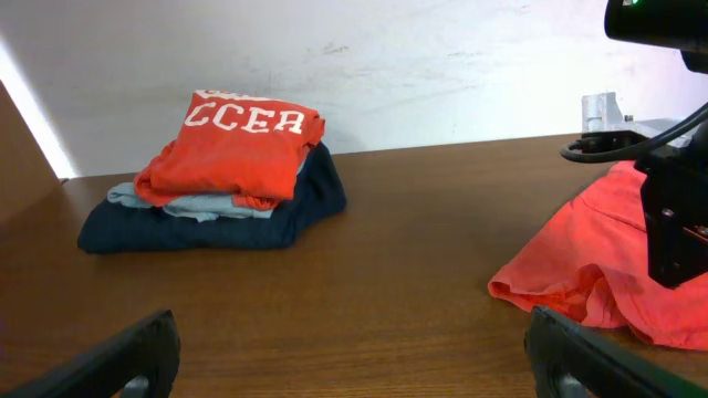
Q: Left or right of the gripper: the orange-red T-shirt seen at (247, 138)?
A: Left.
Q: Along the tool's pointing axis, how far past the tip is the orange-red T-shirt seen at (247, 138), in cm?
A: About 33.9 centimetres.
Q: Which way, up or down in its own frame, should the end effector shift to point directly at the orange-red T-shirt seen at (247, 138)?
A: Down.
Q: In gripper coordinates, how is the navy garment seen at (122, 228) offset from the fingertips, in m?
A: 0.269 metres to the left / 0.138 metres down / 0.282 metres forward.
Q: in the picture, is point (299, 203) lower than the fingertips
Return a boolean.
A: False.
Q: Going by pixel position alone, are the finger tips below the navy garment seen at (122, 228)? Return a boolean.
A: True.
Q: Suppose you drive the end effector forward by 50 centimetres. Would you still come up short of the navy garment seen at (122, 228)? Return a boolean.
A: False
